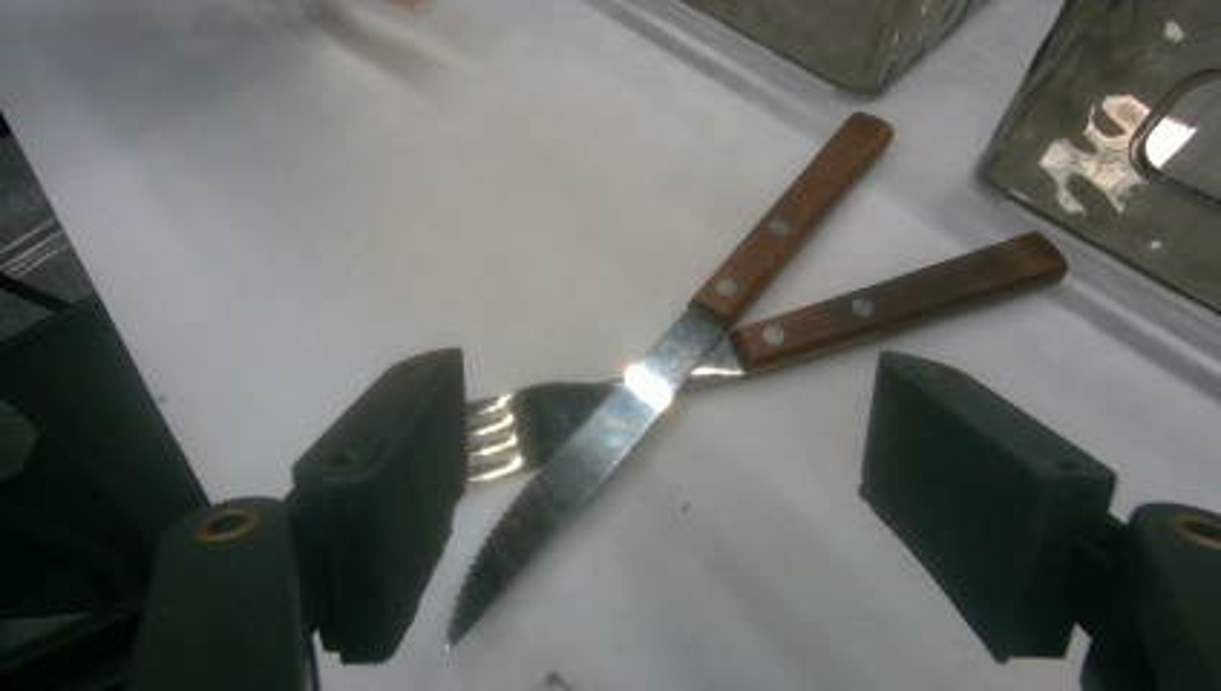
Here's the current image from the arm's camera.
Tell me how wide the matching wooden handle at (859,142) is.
1.5 cm.
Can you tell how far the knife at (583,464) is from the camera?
16.5 cm.
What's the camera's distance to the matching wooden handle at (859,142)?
20.5 cm.
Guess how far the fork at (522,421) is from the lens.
17.8 cm.
